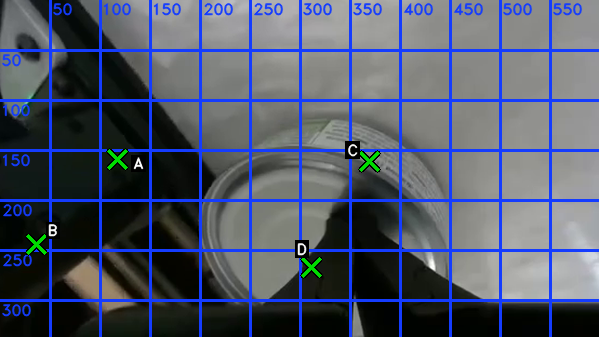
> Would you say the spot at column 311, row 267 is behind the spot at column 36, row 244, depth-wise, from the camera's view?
no
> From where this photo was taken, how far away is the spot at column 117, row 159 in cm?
13.9
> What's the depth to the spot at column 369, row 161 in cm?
9.7
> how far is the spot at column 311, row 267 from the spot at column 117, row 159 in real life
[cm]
10.2
